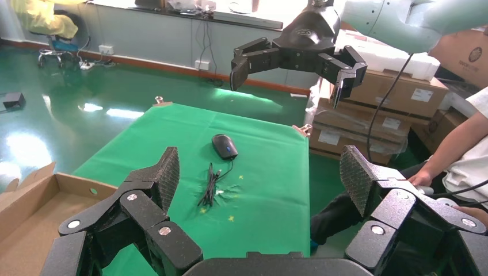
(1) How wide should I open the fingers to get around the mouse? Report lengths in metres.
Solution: 0.058 m.
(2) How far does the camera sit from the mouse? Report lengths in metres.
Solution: 0.744 m.
